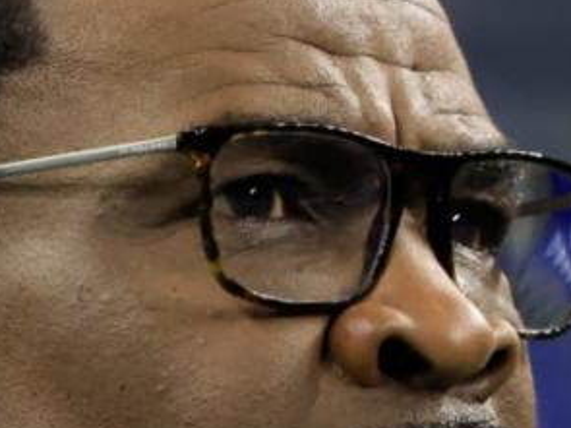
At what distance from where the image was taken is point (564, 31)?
1430cm

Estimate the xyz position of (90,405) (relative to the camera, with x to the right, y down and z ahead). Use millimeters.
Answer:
(-135, 133, 4024)

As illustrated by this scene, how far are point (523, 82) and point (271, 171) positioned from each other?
9.98 metres

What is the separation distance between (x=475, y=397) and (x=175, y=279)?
25cm

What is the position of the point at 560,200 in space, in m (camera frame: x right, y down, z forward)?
(0.22, -0.01, 4.71)

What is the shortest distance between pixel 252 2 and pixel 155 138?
0.17 m

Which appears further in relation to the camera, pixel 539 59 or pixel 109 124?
pixel 539 59

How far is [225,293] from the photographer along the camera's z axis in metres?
4.07

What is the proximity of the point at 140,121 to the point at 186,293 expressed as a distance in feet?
0.51

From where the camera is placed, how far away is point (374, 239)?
4.20 meters

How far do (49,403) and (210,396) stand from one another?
118mm

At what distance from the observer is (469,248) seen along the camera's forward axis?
4.51 m

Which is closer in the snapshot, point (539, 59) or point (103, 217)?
point (103, 217)

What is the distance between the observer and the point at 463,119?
446 cm

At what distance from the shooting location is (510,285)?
4613mm

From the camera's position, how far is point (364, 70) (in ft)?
14.2

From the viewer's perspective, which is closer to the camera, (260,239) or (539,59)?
(260,239)

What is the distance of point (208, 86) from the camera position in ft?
13.7

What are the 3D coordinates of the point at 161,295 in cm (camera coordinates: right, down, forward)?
(-9, 6, 407)

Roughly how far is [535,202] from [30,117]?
603 mm

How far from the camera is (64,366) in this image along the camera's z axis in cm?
404
